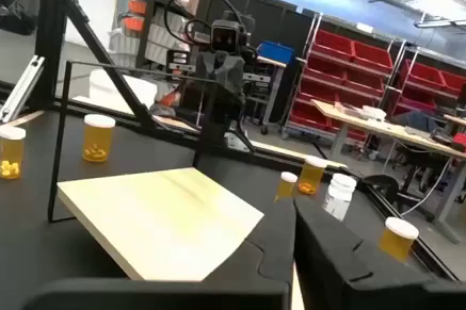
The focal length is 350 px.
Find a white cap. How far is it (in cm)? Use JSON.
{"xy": [397, 224], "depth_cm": 49.2}
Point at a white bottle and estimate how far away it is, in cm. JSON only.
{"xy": [342, 185], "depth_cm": 55.2}
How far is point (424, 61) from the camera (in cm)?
479.7
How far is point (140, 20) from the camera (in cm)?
269.7
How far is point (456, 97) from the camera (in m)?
4.792
